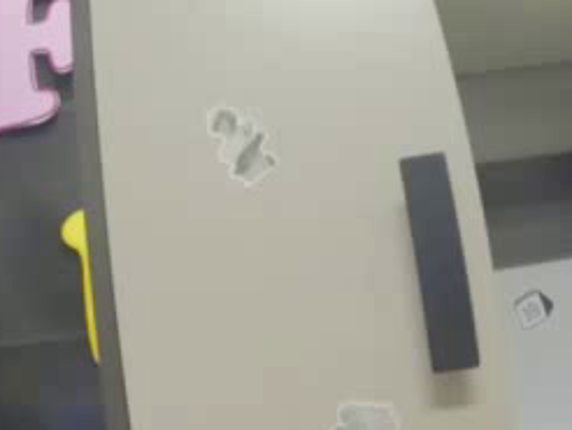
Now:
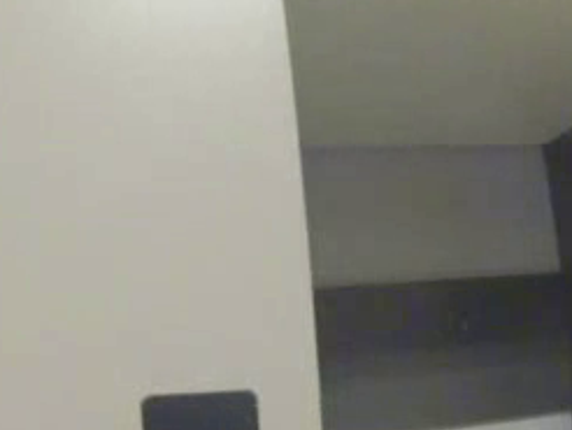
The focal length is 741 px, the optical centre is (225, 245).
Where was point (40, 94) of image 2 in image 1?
[327, 50]
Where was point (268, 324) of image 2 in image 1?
[450, 142]
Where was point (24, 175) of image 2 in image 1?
[328, 87]
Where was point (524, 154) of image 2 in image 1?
out of view
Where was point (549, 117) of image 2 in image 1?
out of view
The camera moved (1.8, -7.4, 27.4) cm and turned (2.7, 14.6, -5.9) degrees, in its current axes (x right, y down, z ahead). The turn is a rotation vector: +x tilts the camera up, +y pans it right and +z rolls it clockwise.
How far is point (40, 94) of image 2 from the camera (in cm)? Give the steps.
Same point in image 1: (327, 50)
Lens distortion: too large to triangulate
Estimated depth ≈ 23.7 cm
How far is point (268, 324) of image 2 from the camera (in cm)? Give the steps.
Same point in image 1: (450, 142)
Lens distortion: too large to triangulate
Estimated depth ≈ 22.6 cm
